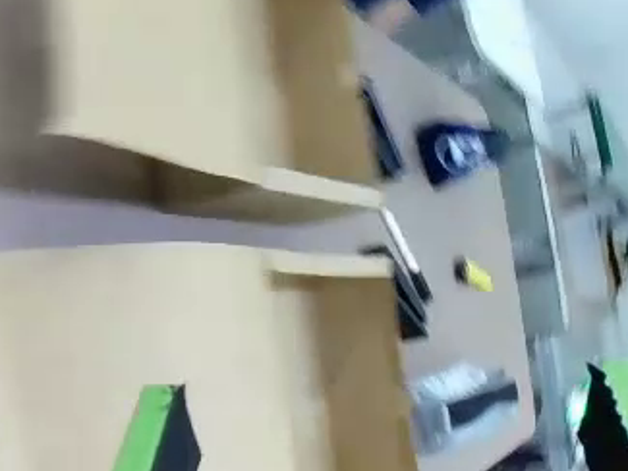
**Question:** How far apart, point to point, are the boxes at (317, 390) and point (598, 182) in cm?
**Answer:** 196.2 centimetres

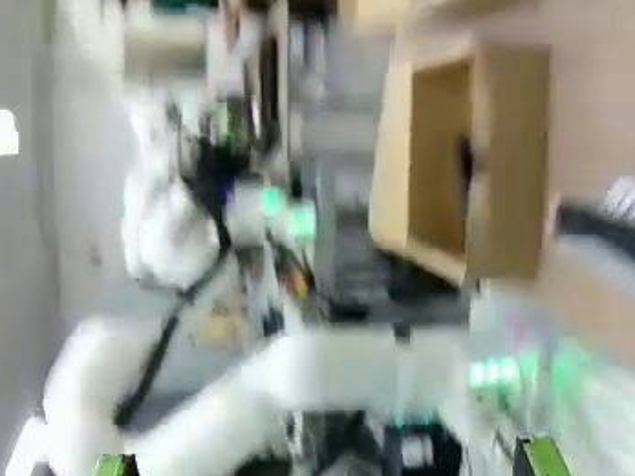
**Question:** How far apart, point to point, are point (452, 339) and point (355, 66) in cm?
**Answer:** 259.4 centimetres

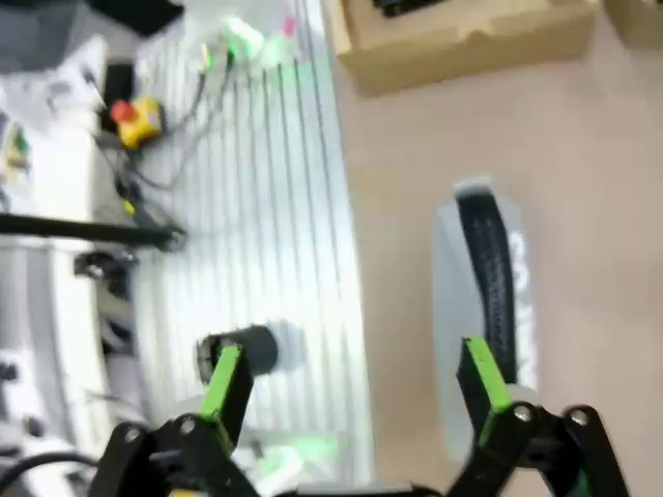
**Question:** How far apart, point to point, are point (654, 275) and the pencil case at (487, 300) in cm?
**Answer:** 18.9 centimetres

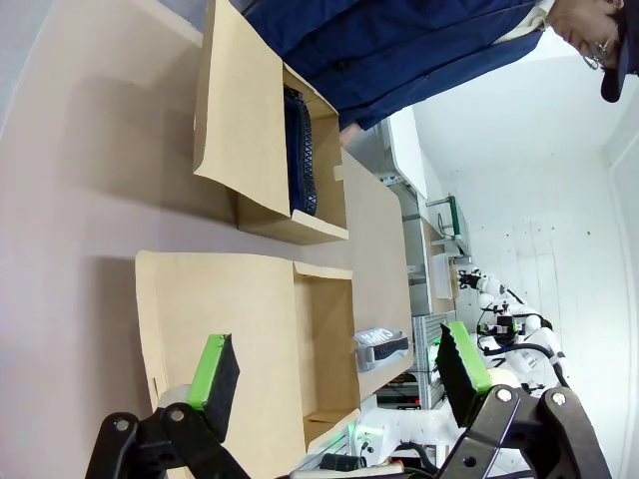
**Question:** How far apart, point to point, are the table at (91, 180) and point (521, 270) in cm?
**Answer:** 360.8 centimetres

